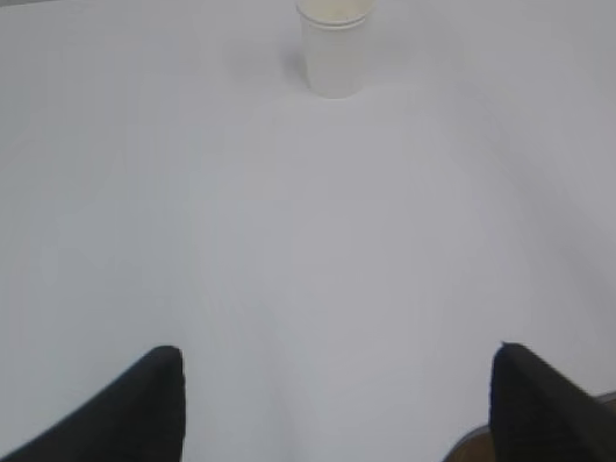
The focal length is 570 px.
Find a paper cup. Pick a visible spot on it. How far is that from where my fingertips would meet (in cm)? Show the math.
Where the fingertips would meet: at (338, 387), depth ~ 12.0 cm
Paper cup: at (334, 6), depth ~ 52.3 cm
Forward = object depth - fingertip depth = 52.3 - 12.0 = 40.3 cm
Right of the fingertips ~ 0.3 cm
Down from the fingertips ~ -24.1 cm
Distance = sqrt(forward**2 + right**2 + down**2) = sqrt(40.3**2 + 0.3**2 + (-24.1)**2) = 47.0 cm
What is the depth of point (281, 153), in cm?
50.4
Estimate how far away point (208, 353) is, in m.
0.384
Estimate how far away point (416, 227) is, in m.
0.450
